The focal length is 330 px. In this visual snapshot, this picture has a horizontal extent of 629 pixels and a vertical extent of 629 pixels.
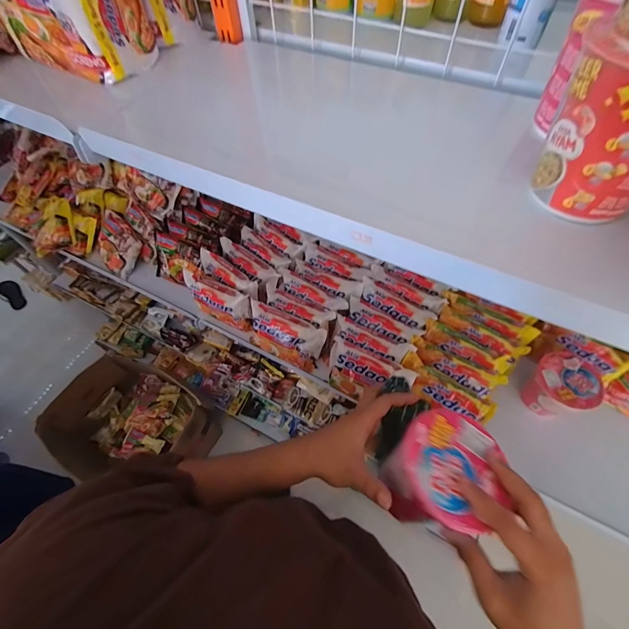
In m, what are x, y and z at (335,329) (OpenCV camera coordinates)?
(0.039, 0.027, 0.617)

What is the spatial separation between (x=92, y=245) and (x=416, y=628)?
91.5 cm

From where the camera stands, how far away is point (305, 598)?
24.8 centimetres

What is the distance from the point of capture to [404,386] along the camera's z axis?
41.3 cm

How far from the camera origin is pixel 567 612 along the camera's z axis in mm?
245

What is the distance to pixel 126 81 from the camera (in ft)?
1.417

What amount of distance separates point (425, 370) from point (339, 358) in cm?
14.1

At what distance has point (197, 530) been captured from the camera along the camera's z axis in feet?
0.827

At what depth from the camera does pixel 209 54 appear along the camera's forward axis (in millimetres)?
519

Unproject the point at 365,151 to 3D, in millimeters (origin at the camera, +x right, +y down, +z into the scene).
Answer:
(106, -339, 691)

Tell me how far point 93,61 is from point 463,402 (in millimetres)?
667

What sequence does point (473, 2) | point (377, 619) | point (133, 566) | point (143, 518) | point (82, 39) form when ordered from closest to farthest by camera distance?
point (133, 566) → point (143, 518) → point (377, 619) → point (82, 39) → point (473, 2)

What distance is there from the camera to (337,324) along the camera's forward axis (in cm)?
60.8

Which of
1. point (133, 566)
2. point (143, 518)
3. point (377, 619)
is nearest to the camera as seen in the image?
point (133, 566)

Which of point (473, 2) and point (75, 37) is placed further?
point (473, 2)

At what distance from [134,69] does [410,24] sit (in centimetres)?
38.8

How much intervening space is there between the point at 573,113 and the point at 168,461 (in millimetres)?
503

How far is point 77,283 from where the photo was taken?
50.59 inches

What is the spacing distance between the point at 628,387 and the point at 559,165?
49.5cm

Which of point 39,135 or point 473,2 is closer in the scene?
point 473,2

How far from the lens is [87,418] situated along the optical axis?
136.7cm

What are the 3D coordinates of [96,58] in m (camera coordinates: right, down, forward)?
(-0.258, -0.303, 0.395)

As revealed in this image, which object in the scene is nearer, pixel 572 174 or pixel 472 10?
pixel 572 174
